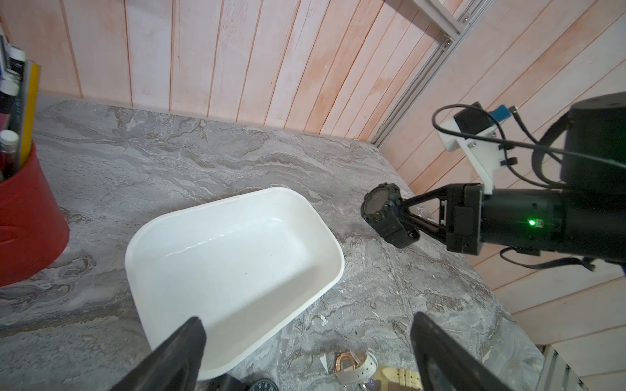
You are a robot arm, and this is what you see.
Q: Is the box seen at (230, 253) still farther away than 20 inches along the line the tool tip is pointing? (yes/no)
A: No
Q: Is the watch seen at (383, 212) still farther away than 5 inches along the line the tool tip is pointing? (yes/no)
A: Yes
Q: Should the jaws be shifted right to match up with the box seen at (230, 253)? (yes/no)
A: No
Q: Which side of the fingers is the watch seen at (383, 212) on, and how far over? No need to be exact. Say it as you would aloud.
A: Four inches to the right
